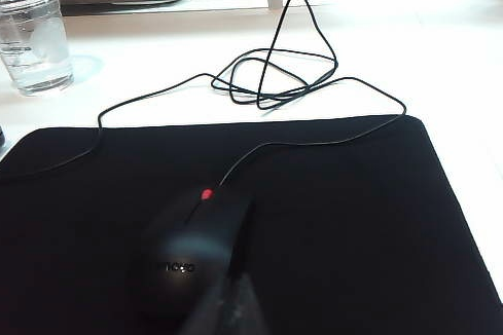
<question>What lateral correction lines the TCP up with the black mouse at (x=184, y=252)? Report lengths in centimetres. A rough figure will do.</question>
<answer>Just about 5 cm to the left.</answer>
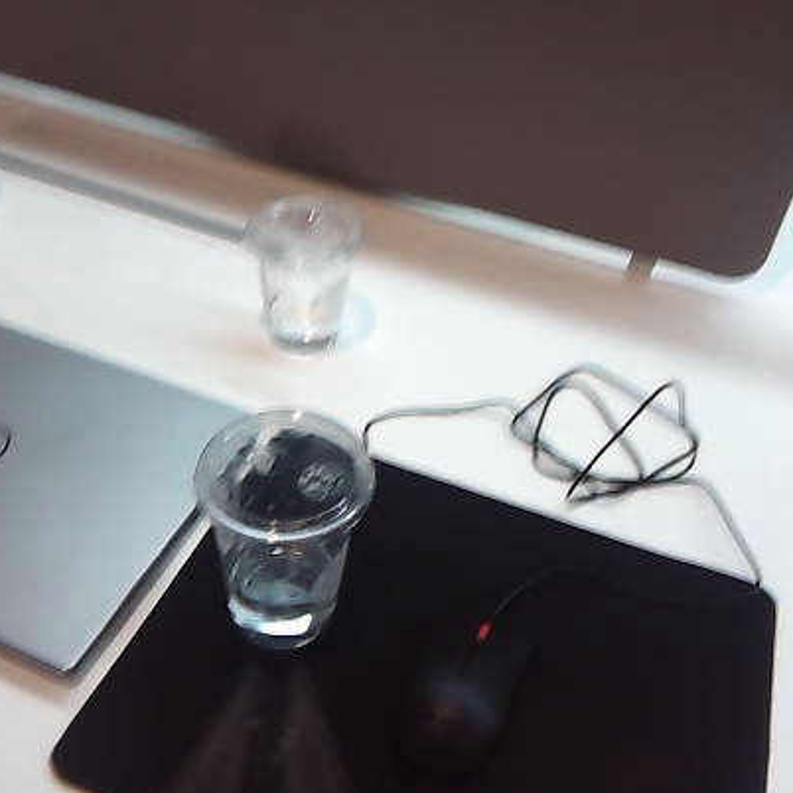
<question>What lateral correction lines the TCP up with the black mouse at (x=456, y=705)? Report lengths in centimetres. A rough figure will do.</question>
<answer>Just about 5 cm to the right.</answer>
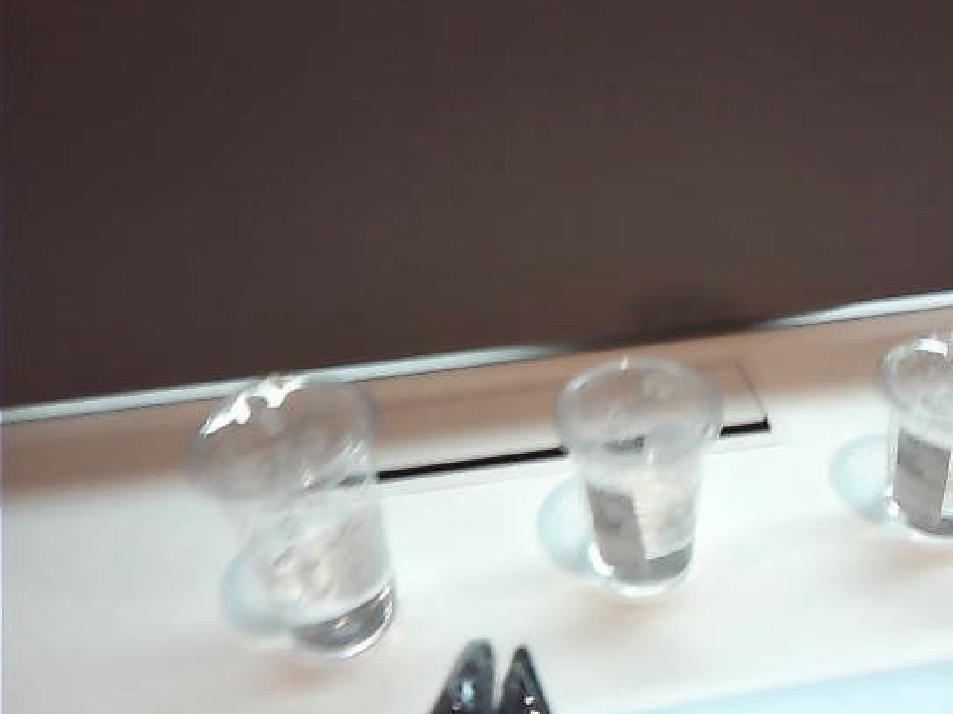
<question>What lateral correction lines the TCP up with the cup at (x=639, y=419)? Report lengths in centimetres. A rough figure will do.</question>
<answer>Just about 4 cm to the right.</answer>
